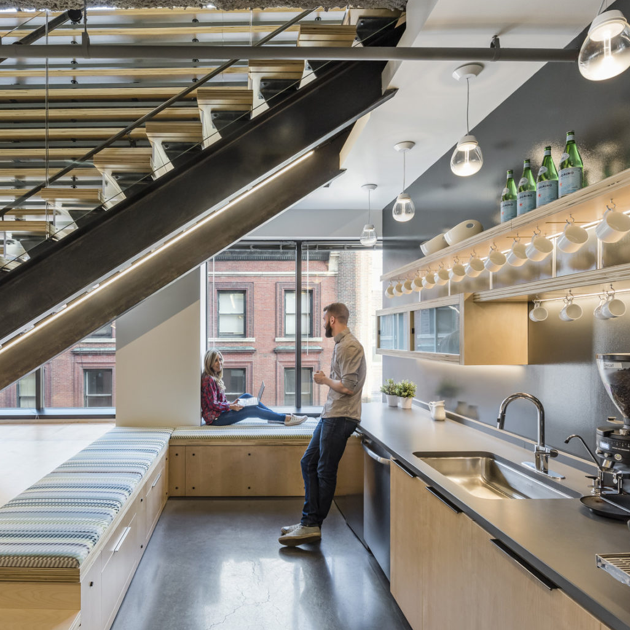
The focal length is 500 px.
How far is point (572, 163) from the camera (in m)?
2.031
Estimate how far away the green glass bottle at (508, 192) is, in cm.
253.5
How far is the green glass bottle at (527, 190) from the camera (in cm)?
237.9
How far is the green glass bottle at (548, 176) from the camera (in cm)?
223.2
